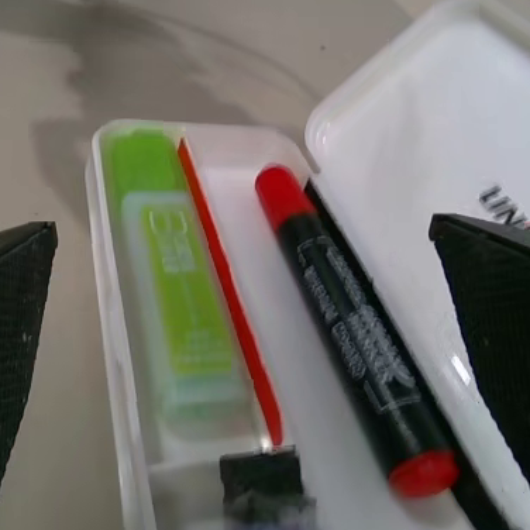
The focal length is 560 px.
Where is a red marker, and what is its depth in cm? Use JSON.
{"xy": [357, 331], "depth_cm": 16.5}
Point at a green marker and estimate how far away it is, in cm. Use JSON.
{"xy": [195, 361], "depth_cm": 14.9}
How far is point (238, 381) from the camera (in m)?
0.149
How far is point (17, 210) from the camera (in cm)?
20.6
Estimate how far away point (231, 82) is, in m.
0.317
